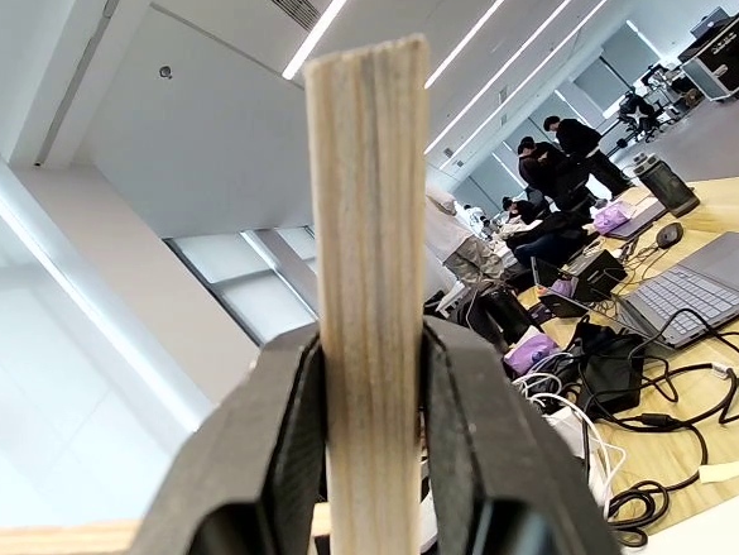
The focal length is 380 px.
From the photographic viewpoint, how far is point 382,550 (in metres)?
0.091

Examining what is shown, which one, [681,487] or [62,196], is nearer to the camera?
[681,487]

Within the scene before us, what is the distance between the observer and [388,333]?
82 millimetres

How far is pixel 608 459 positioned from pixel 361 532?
551 mm

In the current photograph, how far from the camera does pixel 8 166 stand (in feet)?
5.852

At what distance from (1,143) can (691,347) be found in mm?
2540

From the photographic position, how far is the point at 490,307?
1.106 metres

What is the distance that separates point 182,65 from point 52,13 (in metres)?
0.665

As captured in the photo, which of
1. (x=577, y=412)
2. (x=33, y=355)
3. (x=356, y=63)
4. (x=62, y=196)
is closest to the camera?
(x=356, y=63)

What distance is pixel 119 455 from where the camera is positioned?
151.3 cm

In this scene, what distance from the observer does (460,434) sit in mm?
59

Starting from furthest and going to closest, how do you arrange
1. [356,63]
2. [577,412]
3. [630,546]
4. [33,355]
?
[33,355] > [577,412] > [630,546] > [356,63]

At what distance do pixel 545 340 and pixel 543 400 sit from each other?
0.351m

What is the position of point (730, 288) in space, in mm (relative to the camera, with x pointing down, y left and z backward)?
(19, -606, -633)

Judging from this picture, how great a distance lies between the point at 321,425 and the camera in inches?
3.34

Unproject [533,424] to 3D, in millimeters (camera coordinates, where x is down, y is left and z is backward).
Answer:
(24, -26, -60)

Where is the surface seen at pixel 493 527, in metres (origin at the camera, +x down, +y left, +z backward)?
(0.034, -0.017, -0.050)

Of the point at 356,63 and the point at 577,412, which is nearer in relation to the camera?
the point at 356,63

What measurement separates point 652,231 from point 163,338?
74.43 inches

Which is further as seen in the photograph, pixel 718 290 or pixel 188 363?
pixel 188 363

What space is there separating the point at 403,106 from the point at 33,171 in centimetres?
244.8

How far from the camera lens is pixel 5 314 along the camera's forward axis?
159.4cm

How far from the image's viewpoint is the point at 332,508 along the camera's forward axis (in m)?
0.090
